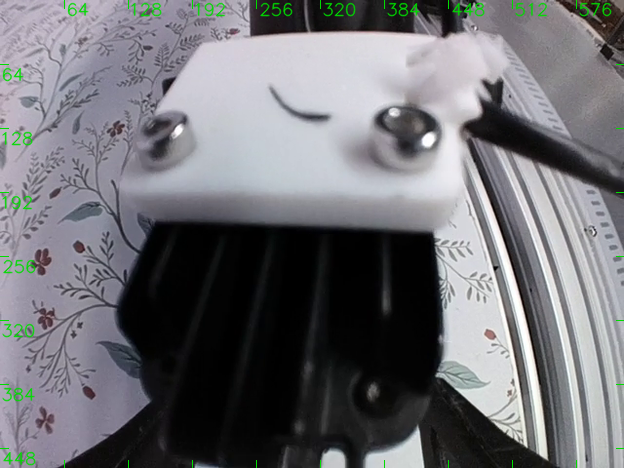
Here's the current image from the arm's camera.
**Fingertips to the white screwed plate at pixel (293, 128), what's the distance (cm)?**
About 8.6 cm

